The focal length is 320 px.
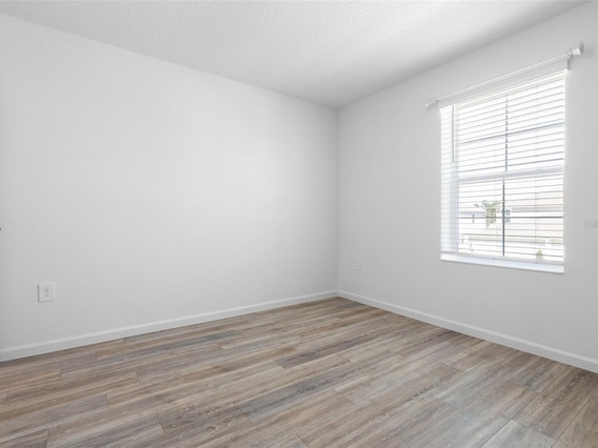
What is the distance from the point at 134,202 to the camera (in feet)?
8.84

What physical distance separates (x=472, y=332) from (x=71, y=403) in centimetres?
294

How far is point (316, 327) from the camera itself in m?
2.98

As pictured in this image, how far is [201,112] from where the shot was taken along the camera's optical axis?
3.07 metres

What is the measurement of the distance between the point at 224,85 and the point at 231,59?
39cm

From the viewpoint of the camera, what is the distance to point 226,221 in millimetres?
3251

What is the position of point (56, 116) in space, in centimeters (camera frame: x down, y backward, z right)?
(-82, -235, -185)

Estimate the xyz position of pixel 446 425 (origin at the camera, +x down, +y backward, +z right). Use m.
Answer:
(0.98, -1.59, 0.72)

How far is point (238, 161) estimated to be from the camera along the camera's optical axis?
332 cm

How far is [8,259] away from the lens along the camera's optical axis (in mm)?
2191

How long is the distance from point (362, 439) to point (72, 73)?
3122mm

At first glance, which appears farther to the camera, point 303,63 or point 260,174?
point 260,174

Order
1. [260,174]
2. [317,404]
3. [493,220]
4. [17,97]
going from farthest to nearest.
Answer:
[260,174], [493,220], [17,97], [317,404]

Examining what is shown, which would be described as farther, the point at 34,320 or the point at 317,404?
the point at 34,320

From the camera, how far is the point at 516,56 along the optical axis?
2.53m

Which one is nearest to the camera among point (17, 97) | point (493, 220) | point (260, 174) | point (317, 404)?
point (317, 404)

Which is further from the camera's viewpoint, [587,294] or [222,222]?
[222,222]

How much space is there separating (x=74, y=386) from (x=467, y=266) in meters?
3.05

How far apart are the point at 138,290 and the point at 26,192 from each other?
111 cm

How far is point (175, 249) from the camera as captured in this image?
292cm

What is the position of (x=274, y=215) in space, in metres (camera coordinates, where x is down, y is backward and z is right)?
(-0.10, -3.62, -0.29)

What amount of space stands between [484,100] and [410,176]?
0.89m

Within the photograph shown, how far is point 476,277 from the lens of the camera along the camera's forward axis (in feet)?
9.17
